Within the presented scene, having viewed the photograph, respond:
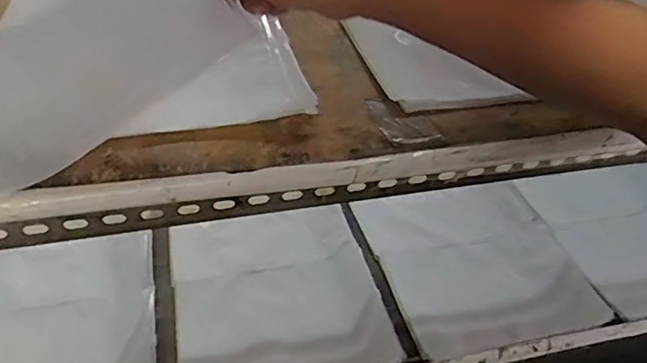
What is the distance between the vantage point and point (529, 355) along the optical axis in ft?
2.231

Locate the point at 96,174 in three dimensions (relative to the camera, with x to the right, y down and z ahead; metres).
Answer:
(-0.151, -0.005, 0.358)

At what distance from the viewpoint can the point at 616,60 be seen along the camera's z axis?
32.8 cm

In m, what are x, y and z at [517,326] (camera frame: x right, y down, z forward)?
(0.251, 0.187, 0.706)

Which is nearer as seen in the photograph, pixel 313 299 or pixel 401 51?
pixel 401 51

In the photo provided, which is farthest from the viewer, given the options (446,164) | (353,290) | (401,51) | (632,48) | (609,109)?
(353,290)

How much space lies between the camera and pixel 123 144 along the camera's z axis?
1.256ft

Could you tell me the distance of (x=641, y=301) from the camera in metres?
0.723

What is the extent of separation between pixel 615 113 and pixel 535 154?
80 mm

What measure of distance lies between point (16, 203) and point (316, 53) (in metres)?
0.285

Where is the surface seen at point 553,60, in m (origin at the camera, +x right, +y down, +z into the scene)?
(0.148, -0.078, 0.348)

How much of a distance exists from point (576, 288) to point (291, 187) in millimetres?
528

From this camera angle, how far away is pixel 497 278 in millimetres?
763

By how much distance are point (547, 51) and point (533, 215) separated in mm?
544

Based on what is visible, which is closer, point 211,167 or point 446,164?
point 211,167

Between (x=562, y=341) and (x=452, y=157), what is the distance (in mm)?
420

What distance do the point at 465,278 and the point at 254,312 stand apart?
0.968 ft

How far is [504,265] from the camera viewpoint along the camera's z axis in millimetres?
782

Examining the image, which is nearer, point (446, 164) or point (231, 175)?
point (231, 175)

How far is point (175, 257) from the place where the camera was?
2.408ft

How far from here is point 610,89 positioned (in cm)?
34.4

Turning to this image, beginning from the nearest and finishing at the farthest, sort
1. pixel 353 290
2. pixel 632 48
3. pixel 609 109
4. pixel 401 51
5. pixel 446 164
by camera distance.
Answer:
pixel 632 48, pixel 609 109, pixel 446 164, pixel 401 51, pixel 353 290

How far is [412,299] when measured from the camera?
28.13 inches
